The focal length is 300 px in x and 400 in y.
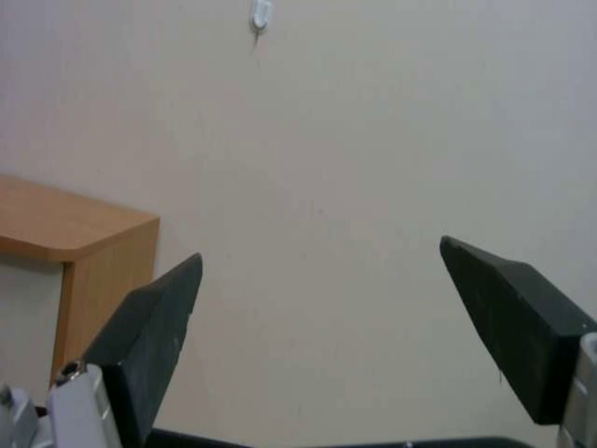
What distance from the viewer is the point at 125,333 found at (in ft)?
0.257

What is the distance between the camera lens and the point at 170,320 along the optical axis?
95 mm

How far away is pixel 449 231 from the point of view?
2.363 ft

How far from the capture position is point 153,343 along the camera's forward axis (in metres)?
0.084

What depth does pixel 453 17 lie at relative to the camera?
2.204 ft
